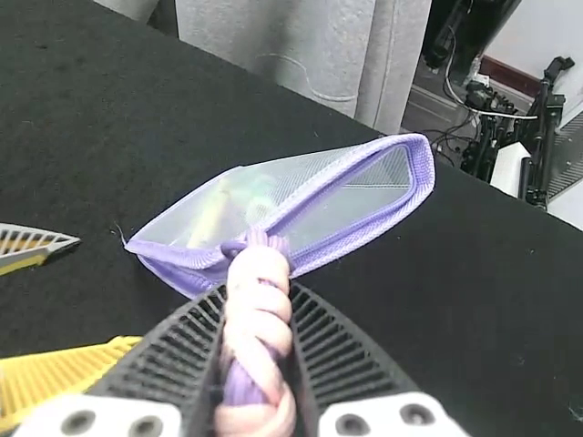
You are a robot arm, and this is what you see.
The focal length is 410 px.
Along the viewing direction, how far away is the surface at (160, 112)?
~39.9 cm.
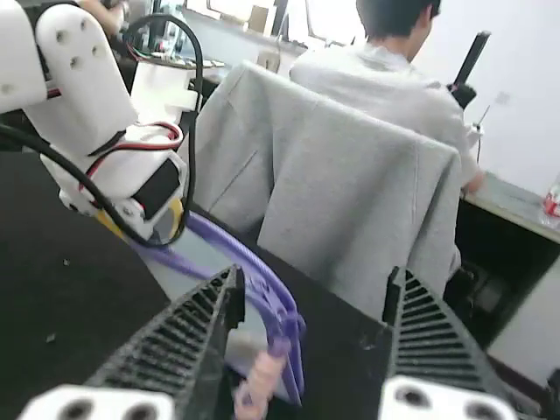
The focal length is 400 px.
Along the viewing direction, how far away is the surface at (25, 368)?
~32.5 cm.
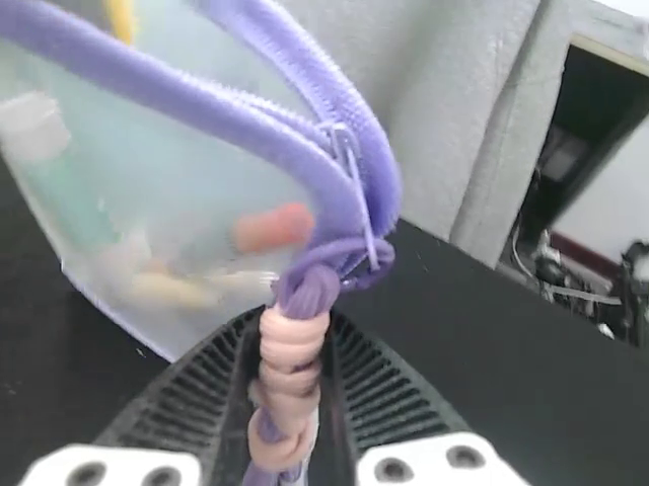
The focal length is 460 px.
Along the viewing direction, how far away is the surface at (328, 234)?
~10.9 cm.
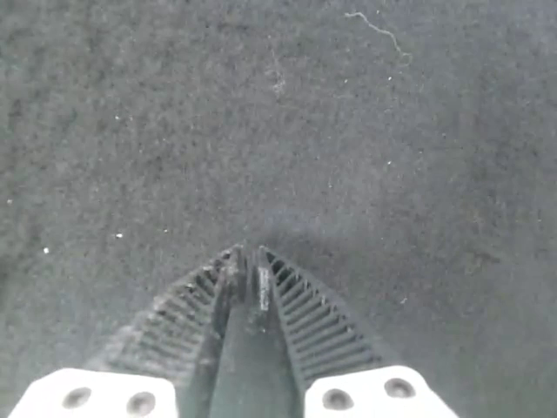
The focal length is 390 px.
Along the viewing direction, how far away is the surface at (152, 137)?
~15.0 cm.
